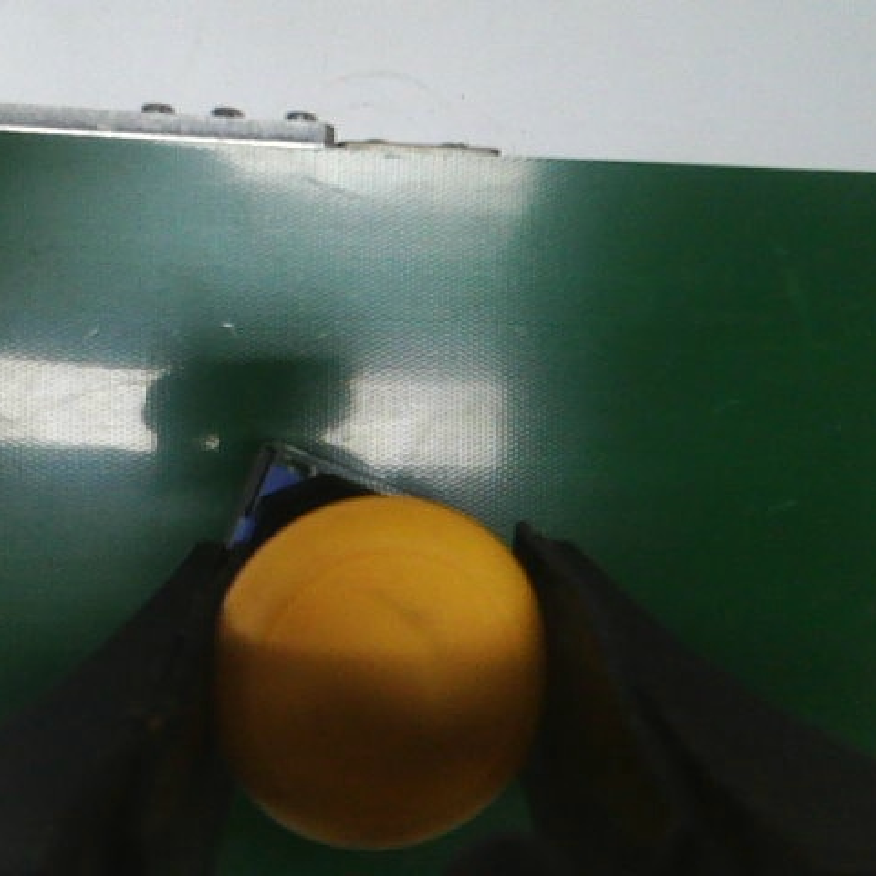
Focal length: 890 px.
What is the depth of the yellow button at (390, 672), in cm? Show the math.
True size ≈ 3.8 cm
Edge pixels: (218, 672), (542, 672)
Size in pixels = 542 - 218 = 324 px
Depth = focal length × true size / size in pixels = 890 × 3.8 / 324 = 10.4 cm
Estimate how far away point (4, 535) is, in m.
0.169
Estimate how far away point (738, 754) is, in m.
0.071
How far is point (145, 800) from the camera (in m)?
0.076
